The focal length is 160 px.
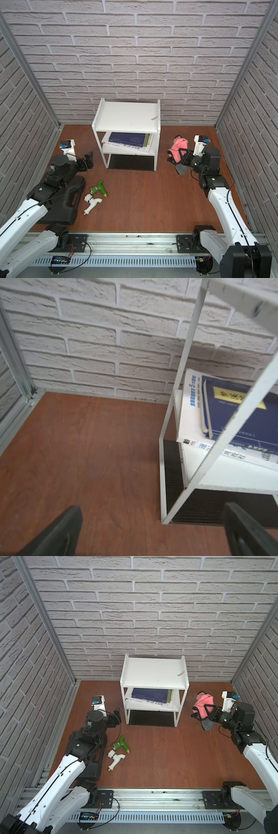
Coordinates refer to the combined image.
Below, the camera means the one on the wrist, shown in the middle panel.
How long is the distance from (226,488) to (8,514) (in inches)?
15.00

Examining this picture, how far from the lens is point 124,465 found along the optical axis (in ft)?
1.27

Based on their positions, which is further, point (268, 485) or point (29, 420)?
point (29, 420)

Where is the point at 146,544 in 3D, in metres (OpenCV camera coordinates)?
(0.014, 0.220, 0.283)

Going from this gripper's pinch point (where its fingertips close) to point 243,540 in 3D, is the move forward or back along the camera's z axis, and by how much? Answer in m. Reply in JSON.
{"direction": "back", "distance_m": 0.025}

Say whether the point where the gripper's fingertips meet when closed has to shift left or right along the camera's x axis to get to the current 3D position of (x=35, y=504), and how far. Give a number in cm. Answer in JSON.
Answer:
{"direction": "left", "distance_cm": 20.8}

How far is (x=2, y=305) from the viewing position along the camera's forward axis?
43.2 centimetres

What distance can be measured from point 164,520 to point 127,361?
425mm

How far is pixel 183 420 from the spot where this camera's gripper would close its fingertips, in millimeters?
165

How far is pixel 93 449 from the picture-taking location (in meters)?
0.41

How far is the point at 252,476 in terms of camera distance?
19.8 cm

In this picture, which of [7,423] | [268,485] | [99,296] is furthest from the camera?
[7,423]

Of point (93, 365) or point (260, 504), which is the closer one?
point (260, 504)

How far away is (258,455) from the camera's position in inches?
8.22

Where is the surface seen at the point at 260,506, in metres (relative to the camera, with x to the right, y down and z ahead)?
(0.285, 0.197, 0.335)

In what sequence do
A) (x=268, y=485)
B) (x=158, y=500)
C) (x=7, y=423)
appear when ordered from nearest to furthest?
1. (x=268, y=485)
2. (x=158, y=500)
3. (x=7, y=423)

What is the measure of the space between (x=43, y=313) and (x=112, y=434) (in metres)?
0.35

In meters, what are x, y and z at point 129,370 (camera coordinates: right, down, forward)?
(-0.028, -0.145, 0.532)

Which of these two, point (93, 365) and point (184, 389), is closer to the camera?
point (184, 389)

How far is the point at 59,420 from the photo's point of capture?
0.47m

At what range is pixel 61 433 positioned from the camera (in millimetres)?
443

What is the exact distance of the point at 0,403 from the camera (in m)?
0.48

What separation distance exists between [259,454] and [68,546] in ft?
0.81

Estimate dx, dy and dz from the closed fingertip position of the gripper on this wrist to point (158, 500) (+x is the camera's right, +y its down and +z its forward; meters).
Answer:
(0.035, 0.120, 0.243)

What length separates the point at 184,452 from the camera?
219 millimetres

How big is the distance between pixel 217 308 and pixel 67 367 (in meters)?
0.48

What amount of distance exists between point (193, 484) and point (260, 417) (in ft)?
0.53
